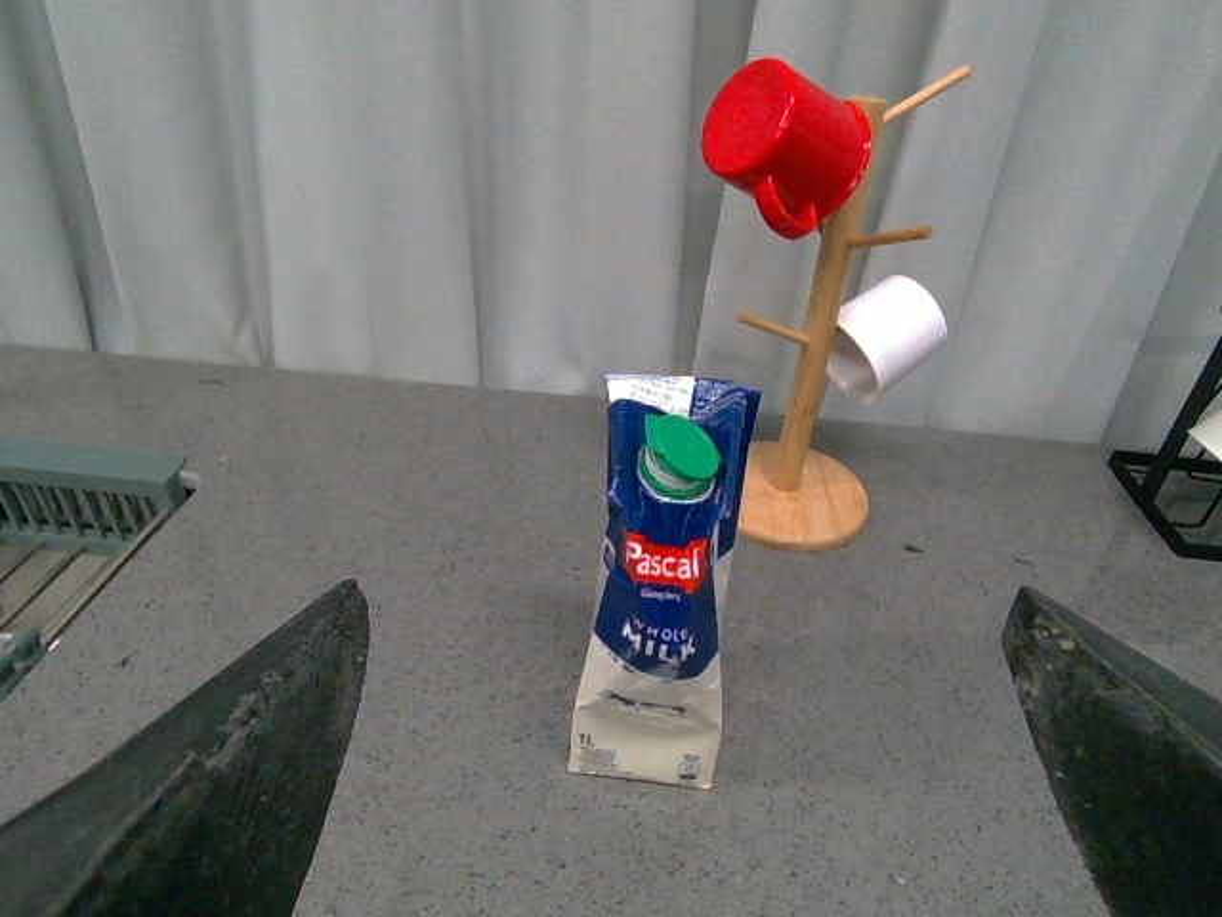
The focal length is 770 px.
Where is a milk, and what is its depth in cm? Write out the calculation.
Location: (659, 648)
Edge pixels: (600, 573), (727, 587)
Apparent size = sqrt((727 - 600)^2 + (587 - 573)^2) = 128 px
Physical size ≈ 5.3 cm
Distance = focal length * physical size / apparent size = 770 * 5.3 / 128 = 31.9 cm
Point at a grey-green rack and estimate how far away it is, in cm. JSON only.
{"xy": [75, 497], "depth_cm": 60.2}
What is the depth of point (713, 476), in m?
0.295
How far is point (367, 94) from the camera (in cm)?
60.1
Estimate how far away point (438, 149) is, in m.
0.620
